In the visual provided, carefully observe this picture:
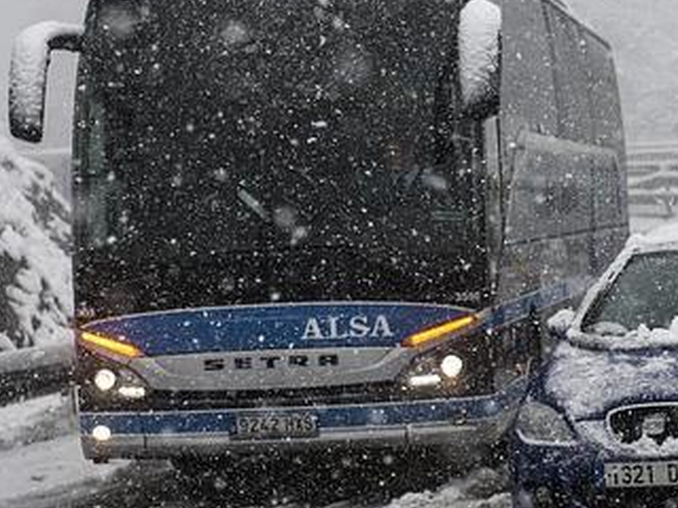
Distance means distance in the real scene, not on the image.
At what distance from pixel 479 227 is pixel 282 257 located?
3.71 feet

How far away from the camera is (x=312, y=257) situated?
34.4 feet

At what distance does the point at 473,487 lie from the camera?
10.9m

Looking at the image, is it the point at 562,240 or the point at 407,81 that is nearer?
the point at 407,81

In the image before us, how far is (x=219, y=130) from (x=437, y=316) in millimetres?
1674

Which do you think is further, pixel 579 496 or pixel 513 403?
pixel 513 403

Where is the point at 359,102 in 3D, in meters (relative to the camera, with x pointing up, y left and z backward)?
(0.87, -0.12, -10.61)

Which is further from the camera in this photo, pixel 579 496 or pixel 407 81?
pixel 407 81

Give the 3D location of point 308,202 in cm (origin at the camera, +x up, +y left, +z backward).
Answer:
(30, 17, -1058)

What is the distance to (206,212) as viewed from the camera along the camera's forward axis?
10.7 m

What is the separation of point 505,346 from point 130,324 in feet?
7.23

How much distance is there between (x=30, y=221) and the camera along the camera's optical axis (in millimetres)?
19513

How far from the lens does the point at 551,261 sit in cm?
1260

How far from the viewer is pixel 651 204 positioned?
49.6 m

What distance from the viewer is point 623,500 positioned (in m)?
7.93

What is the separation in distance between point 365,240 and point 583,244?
4093 mm

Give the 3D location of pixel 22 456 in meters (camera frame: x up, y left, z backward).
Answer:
(-1.43, 2.23, -13.31)

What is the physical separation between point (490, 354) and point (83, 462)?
361 centimetres

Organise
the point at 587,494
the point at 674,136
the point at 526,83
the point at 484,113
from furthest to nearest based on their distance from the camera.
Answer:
the point at 674,136
the point at 526,83
the point at 484,113
the point at 587,494

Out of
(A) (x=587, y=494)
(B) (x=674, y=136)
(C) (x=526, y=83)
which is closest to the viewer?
(A) (x=587, y=494)

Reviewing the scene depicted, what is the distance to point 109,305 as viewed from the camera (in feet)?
35.2

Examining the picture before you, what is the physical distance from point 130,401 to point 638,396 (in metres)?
3.70

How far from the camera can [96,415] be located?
35.5 ft
